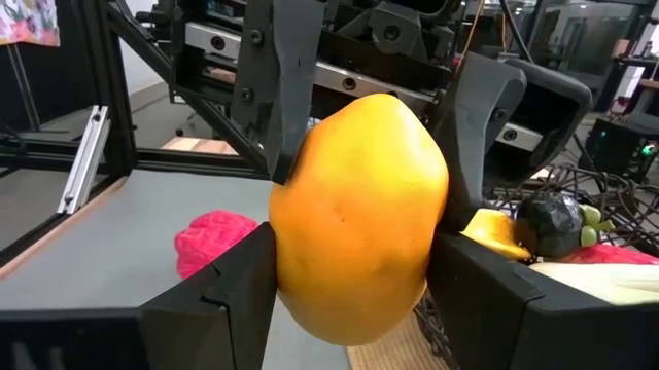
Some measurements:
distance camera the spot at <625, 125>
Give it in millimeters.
2658 mm
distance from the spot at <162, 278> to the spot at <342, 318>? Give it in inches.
11.1 in
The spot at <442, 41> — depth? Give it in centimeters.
15.7 cm
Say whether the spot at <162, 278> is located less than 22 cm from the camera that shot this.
No
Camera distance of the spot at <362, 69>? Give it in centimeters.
15.4 cm
